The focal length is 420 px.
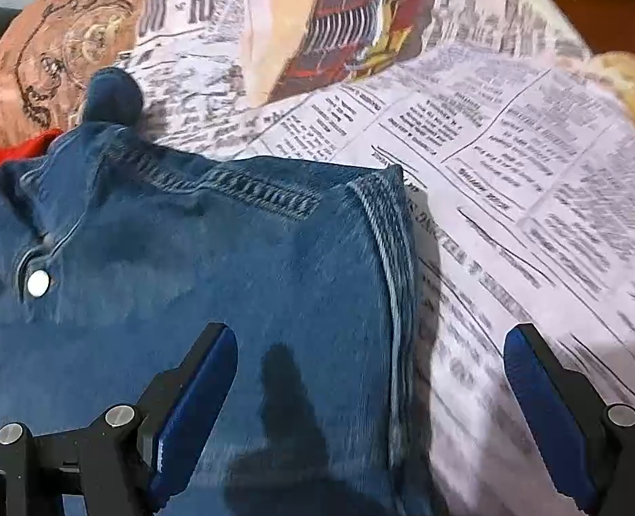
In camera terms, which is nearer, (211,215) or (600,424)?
(600,424)

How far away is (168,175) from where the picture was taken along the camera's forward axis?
0.21 m

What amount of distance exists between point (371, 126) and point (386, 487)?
0.524 ft

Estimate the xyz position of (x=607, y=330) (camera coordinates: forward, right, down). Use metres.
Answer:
(0.116, 0.098, 0.027)

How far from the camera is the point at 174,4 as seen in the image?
1.114ft

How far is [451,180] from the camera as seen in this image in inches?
6.57

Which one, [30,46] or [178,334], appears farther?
[30,46]

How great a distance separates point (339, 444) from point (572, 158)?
5.81 inches

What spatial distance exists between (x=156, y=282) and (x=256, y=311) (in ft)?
0.23

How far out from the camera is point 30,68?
1.495ft

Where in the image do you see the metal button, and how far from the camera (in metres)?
(38, 284), 0.242 metres

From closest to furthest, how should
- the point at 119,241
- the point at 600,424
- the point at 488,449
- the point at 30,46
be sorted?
the point at 600,424
the point at 488,449
the point at 119,241
the point at 30,46

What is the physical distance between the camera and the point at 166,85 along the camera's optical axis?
28.3cm

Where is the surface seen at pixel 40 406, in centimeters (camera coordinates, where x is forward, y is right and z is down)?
(19.5, -16.4, 8.9)

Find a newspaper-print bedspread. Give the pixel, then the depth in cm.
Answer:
[549, 183], 15.0 cm

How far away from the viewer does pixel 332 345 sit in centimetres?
13.9

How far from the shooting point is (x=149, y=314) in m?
0.20

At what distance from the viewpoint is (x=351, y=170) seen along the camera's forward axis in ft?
0.57

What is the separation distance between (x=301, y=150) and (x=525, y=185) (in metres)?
0.11
